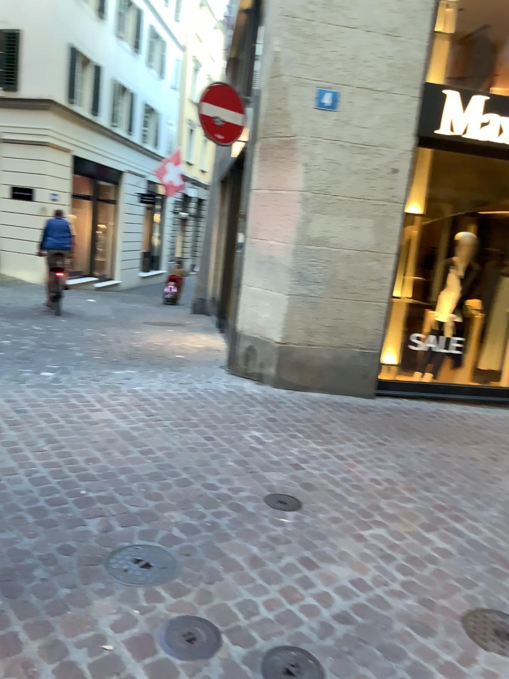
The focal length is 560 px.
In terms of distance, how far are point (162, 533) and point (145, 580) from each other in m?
0.34

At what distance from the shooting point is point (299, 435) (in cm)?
400

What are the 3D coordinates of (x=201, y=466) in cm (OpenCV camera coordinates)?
(-29, 76, 317)

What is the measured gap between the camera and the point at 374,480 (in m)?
3.38

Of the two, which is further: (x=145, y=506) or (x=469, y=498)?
(x=469, y=498)

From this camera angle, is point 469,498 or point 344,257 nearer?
point 469,498

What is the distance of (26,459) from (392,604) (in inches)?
75.2

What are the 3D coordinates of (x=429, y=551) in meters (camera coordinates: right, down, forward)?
(0.83, 1.03, 2.64)

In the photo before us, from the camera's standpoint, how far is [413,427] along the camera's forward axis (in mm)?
4570

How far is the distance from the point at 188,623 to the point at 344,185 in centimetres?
377

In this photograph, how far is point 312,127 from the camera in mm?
4824

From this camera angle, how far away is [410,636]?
6.57 ft

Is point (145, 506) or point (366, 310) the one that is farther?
point (366, 310)

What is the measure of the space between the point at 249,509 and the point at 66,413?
1516mm

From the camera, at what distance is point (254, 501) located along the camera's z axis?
2.86 metres

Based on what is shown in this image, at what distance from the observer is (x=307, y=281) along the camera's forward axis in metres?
5.00

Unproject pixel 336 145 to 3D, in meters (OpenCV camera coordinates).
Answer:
(0.70, -1.57, 4.76)

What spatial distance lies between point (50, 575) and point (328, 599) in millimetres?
1032

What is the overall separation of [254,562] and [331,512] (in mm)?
697

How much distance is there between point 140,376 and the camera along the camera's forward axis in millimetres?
4742

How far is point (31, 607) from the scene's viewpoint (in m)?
1.84

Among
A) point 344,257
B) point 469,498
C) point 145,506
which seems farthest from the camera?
point 344,257

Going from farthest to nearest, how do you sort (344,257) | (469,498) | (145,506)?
1. (344,257)
2. (469,498)
3. (145,506)
